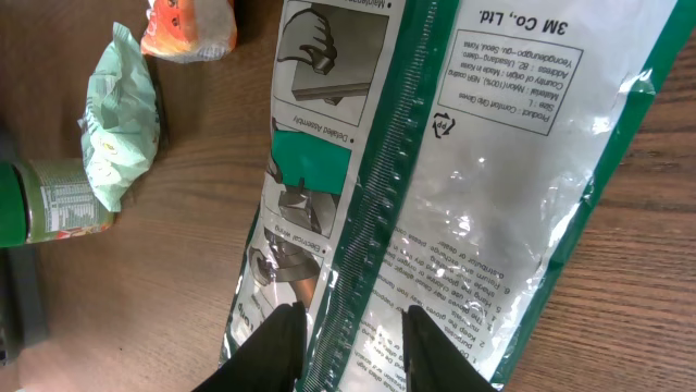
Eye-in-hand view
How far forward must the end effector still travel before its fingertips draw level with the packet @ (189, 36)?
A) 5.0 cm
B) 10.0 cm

B

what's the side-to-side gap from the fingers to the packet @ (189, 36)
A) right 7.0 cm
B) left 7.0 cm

B

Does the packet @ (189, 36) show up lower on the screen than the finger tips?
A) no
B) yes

A

